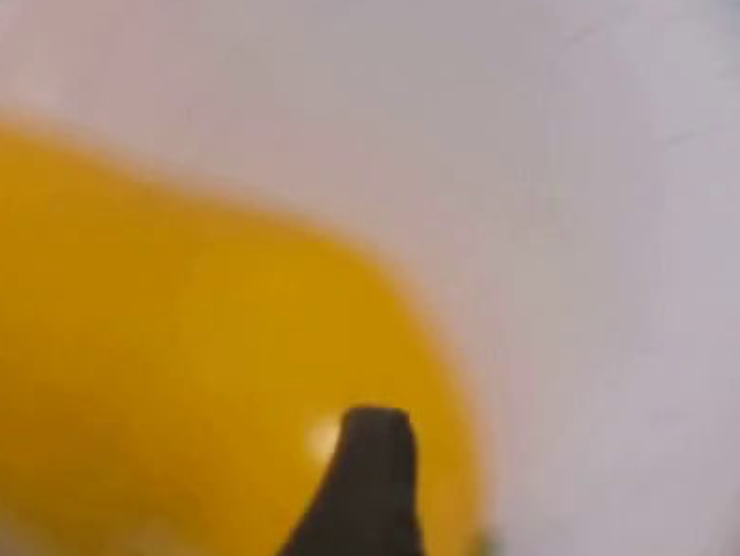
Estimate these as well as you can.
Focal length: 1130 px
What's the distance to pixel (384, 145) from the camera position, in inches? ~8.4 in
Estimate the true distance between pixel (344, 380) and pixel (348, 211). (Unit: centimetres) ~4.9 cm
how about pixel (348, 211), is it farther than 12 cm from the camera yes
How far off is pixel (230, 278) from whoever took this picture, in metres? ~0.180 m
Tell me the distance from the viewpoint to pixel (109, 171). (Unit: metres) ~0.191 m
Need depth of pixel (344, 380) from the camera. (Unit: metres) ~0.176 m
